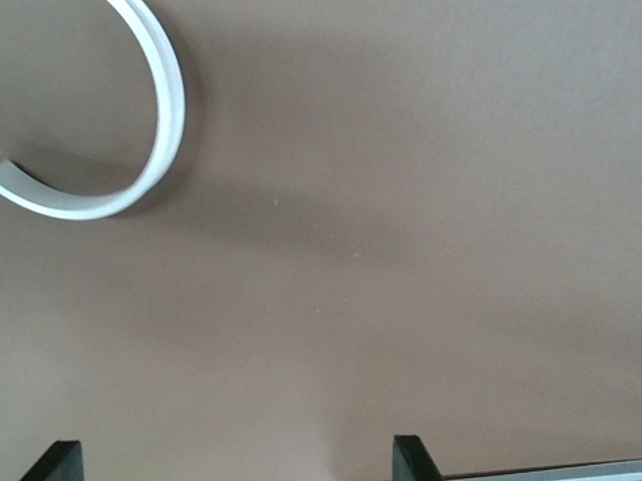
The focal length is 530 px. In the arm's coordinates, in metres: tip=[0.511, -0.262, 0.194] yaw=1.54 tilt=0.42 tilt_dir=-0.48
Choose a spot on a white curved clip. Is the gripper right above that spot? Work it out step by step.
White curved clip: at (171, 110)
Where the gripper would land: (314, 211)
Offset right in the picture ≈ -0.083 m
Offset up in the picture ≈ 0.066 m
Picture right, in the arm's axes = (cos(yaw), sin(yaw)) = (cos(1.54), sin(1.54)) = (0.031, 1.000)
Picture up, in the arm's axes = (-sin(yaw), cos(yaw)) = (-1.000, 0.031)
Move = offset right × picture right + offset up × picture up = -0.083 × (0.031, 1.000) + 0.066 × (-1.000, 0.031) = (-0.069, -0.081) m
Goal = tip + move = (0.511, -0.262) + (-0.069, -0.081) = (0.442, -0.343) m
Distance to move = √((-0.069)² + (-0.081)²) = 0.106 m
Lined up (within 0.02 m)? 0.106 ≥ 0.02, so no
